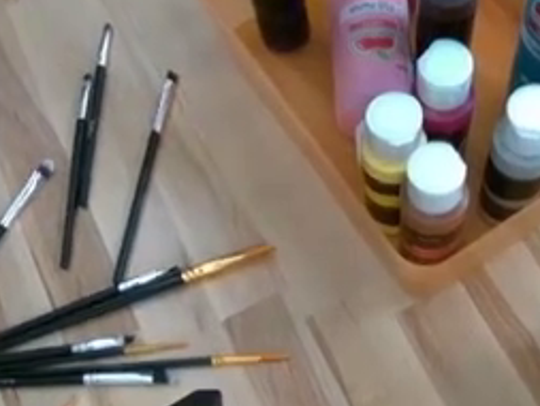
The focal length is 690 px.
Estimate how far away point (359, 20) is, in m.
0.407
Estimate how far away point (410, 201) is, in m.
0.325
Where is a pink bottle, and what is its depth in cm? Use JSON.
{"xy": [372, 28], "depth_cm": 40.4}
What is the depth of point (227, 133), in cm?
44.7
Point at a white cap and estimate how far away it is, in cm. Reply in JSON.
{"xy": [447, 58], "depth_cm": 33.3}
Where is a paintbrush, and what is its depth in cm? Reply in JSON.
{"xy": [43, 172], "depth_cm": 44.4}
